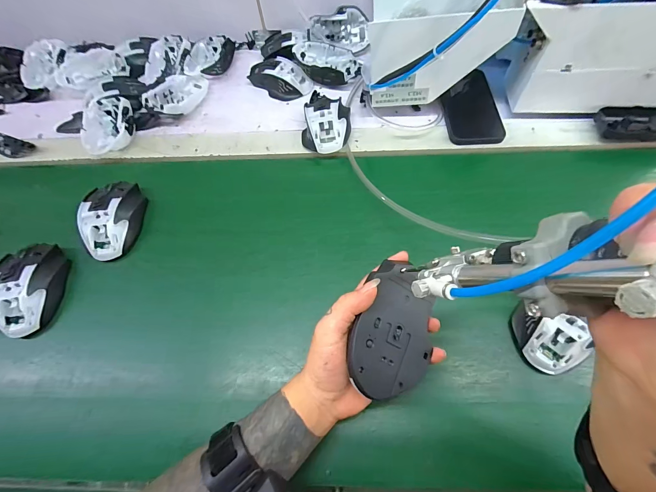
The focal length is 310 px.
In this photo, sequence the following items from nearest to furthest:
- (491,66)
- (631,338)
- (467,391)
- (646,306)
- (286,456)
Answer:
(646,306), (631,338), (286,456), (467,391), (491,66)

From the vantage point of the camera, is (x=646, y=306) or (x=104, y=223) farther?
(x=104, y=223)

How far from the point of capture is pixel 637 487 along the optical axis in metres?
0.15

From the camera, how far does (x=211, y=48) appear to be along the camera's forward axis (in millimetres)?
578

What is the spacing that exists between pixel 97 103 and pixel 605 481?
2.374 ft

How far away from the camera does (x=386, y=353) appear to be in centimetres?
26.1

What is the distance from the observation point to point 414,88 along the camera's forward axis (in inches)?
17.40

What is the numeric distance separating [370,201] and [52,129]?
555mm

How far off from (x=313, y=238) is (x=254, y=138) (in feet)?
0.67

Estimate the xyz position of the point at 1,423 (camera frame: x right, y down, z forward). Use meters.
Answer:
(-0.353, 0.192, 0.350)

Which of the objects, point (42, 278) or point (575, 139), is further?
point (575, 139)

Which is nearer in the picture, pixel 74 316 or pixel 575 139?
pixel 74 316

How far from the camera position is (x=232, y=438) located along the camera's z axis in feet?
0.86

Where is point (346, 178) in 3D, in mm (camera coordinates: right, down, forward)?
(29, -102, 464)

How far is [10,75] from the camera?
0.60 m

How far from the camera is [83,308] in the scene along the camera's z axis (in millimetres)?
394

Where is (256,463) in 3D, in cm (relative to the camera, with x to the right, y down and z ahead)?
(-5.6, 17.2, 25.3)

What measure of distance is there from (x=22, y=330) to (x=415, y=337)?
44.9cm

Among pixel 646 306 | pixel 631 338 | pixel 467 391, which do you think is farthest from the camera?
pixel 467 391

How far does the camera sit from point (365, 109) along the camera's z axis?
0.50 meters

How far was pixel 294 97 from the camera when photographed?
53.1 centimetres

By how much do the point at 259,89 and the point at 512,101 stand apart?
0.41 meters

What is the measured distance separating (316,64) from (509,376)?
54.0 centimetres
